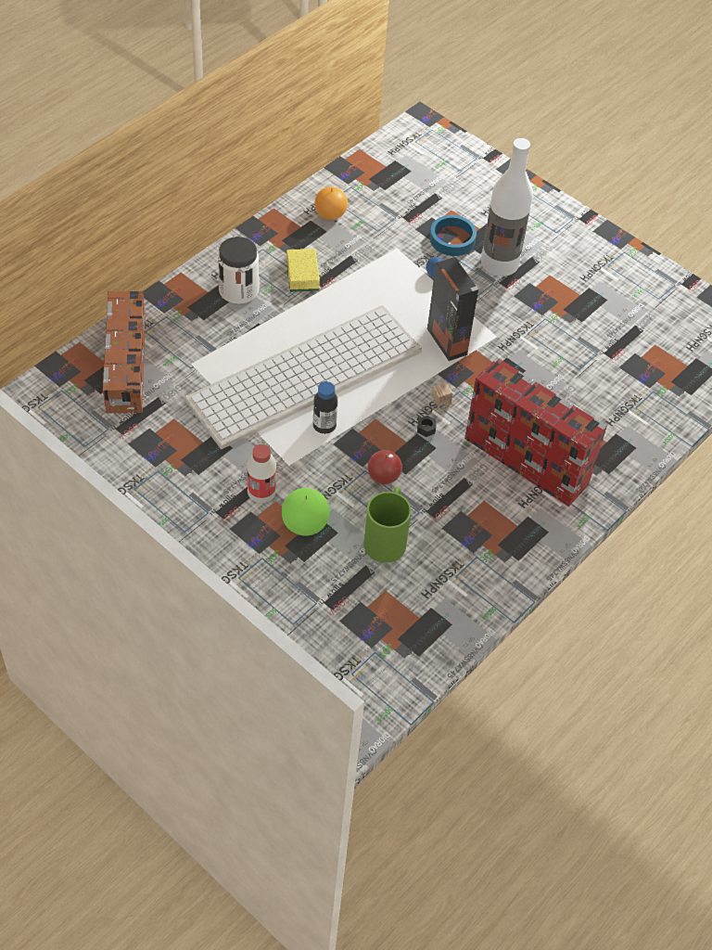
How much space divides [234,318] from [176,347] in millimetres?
128

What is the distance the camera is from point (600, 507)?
96.66 inches

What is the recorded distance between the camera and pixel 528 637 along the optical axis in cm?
336.5

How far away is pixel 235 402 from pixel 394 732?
0.689 m

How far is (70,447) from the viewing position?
2475mm

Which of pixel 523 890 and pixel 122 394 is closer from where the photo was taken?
pixel 122 394

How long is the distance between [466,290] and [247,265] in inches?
16.46

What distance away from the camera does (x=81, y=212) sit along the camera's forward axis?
2.616 metres

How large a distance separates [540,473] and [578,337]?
0.371 metres

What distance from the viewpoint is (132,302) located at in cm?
259.5

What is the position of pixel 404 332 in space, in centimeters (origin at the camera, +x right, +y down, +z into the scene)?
(9.1, -26.7, 265.4)

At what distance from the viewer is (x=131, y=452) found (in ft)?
8.122

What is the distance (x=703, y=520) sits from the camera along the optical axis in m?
3.592

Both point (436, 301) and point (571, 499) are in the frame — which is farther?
point (436, 301)

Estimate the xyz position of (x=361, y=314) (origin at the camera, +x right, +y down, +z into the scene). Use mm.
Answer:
(10, -303, 2676)

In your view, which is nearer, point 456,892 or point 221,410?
point 221,410

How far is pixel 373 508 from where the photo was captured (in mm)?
2341
